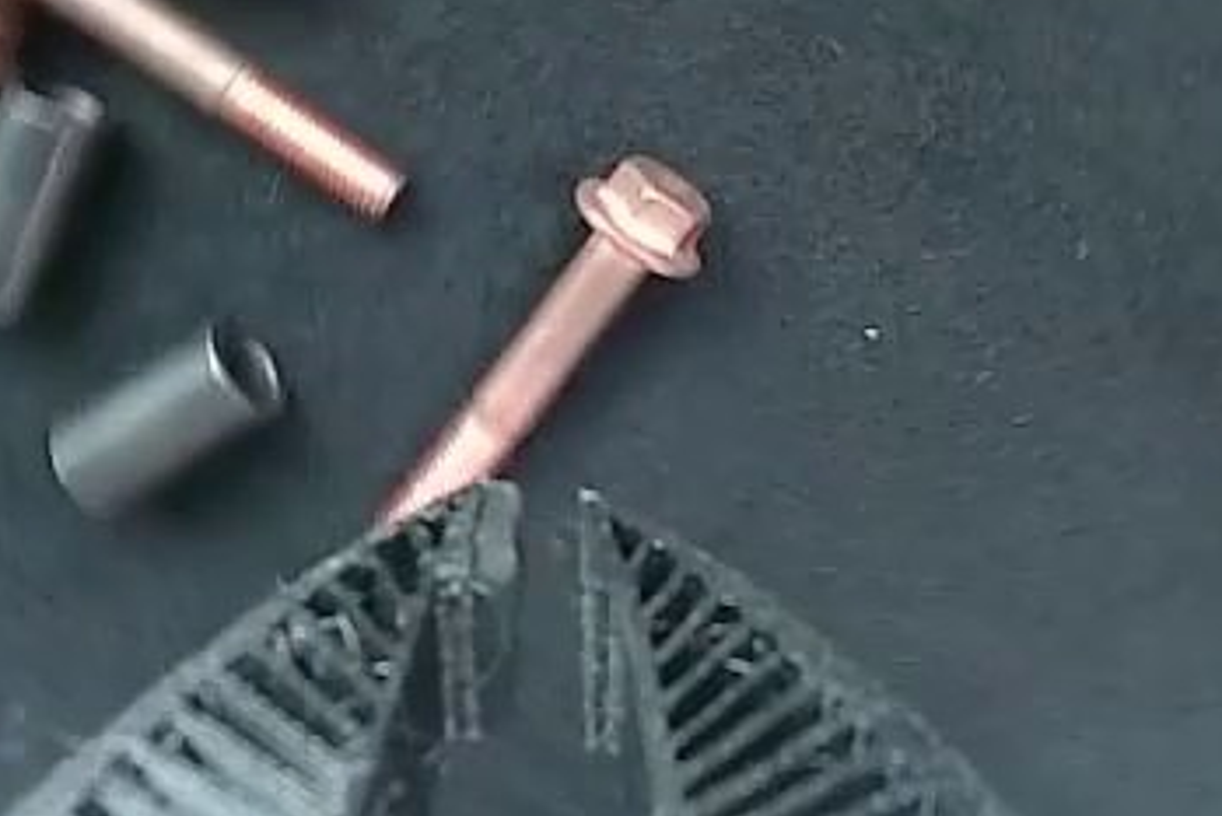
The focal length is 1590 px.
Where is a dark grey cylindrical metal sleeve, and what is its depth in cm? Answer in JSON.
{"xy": [215, 386], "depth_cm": 24.4}
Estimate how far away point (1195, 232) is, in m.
0.214
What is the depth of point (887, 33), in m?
0.221
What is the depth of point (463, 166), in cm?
24.3
